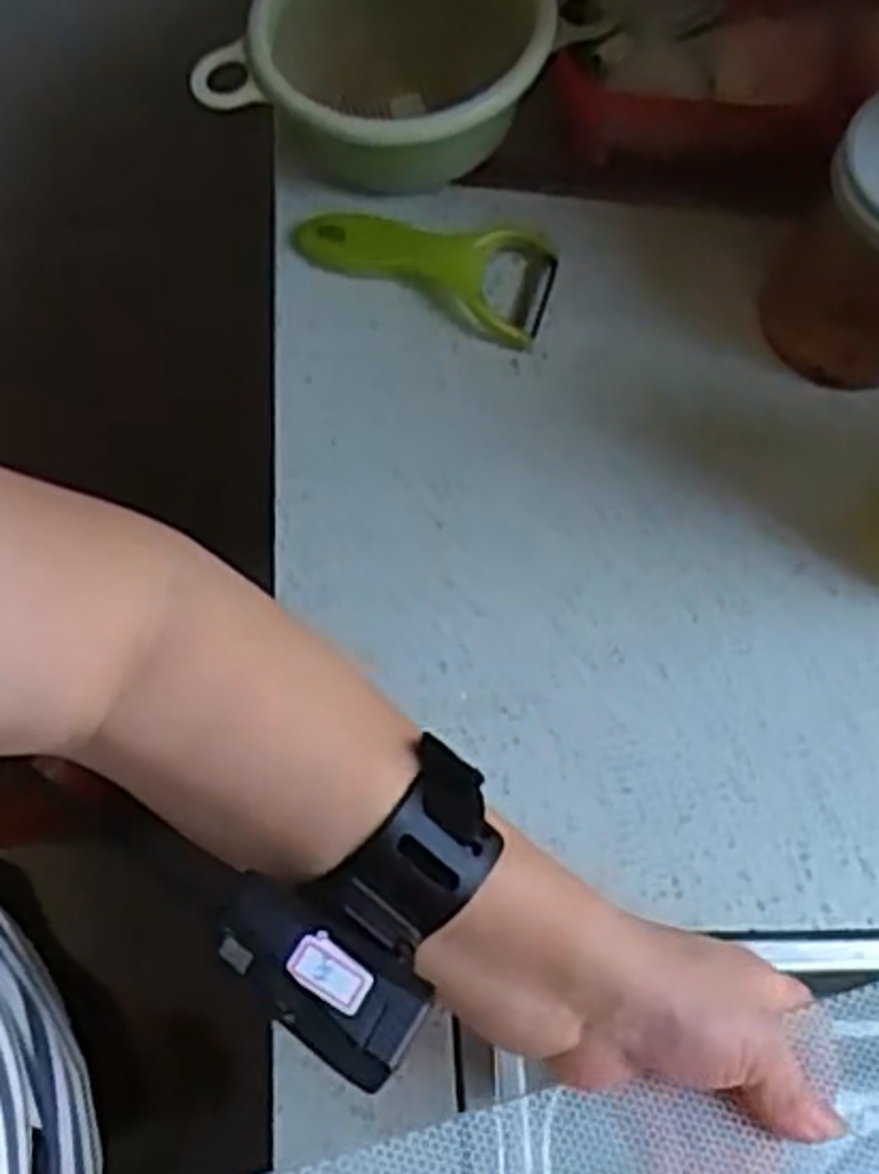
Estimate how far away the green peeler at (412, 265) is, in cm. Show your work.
Edge pixels: (295, 226), (539, 329)
Actual size: about 13.2 cm
Apparent size = sqrt((539 - 295)^2 + (329 - 226)^2) = 265 px
Focal length: about 1190 px
Depth = focal length * actual size / apparent size = 1190 * 13.2 / 265 = 59.3 cm
